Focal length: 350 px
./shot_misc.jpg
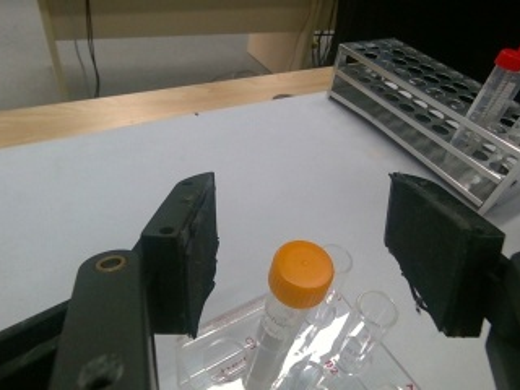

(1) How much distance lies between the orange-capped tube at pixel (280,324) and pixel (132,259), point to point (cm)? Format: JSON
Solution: {"answer_cm": 7.6}
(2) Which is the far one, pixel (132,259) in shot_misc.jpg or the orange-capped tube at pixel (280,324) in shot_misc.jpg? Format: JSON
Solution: {"answer": "orange-capped tube at pixel (280,324) in shot_misc.jpg"}
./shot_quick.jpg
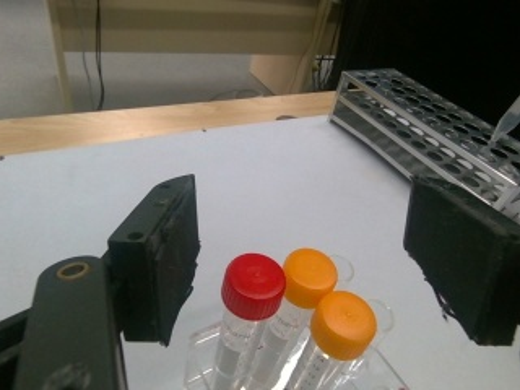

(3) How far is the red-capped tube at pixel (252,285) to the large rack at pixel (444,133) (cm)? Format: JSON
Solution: {"answer_cm": 33.6}
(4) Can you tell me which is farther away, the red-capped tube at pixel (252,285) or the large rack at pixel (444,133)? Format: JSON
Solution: {"answer": "large rack"}
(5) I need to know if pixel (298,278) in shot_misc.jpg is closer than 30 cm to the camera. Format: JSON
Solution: {"answer": true}
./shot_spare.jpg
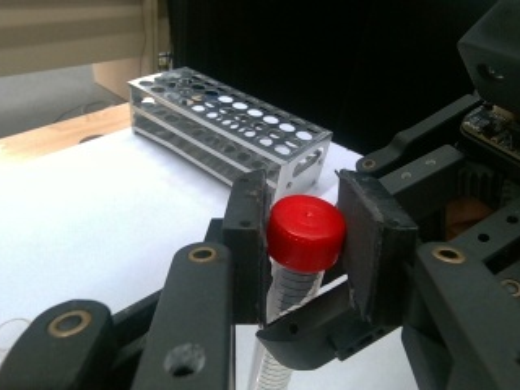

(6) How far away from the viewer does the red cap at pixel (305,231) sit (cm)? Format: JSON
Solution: {"answer_cm": 9.5}
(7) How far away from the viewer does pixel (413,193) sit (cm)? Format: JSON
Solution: {"answer_cm": 13.1}
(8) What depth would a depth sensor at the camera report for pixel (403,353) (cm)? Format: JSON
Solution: {"answer_cm": 27.8}
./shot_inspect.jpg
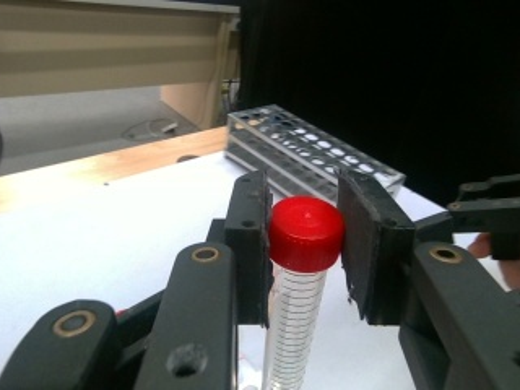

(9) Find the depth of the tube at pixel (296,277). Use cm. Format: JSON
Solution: {"answer_cm": 10.1}
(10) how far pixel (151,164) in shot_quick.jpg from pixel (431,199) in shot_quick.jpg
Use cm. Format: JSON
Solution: {"answer_cm": 30.4}
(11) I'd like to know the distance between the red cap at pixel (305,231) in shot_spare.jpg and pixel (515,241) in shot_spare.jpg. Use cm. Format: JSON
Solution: {"answer_cm": 5.9}
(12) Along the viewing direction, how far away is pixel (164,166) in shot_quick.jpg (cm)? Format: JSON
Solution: {"answer_cm": 35.6}
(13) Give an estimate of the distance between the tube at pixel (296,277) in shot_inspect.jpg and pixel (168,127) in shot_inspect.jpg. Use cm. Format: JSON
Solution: {"answer_cm": 218.2}
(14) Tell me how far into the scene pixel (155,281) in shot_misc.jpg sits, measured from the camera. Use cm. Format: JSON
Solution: {"answer_cm": 7.5}
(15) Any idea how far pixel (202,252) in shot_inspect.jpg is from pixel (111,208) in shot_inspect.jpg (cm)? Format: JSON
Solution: {"answer_cm": 37.9}
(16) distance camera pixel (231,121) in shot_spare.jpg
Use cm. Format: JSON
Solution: {"answer_cm": 40.1}
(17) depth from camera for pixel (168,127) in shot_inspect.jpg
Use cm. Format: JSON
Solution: {"answer_cm": 216.3}
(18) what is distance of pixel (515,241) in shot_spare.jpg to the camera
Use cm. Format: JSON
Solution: {"answer_cm": 9.6}
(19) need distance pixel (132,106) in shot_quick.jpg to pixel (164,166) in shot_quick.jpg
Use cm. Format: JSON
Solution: {"answer_cm": 161.9}
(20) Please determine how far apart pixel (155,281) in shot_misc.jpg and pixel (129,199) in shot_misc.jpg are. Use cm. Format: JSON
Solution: {"answer_cm": 23.5}
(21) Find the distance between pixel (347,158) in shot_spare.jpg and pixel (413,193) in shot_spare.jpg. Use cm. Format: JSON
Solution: {"answer_cm": 39.4}
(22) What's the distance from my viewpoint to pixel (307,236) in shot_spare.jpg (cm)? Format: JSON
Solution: {"answer_cm": 9.4}
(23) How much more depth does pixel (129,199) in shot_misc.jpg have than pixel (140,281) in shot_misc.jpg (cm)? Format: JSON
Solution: {"answer_cm": 22.9}
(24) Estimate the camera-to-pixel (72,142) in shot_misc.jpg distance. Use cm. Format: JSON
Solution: {"answer_cm": 33.6}
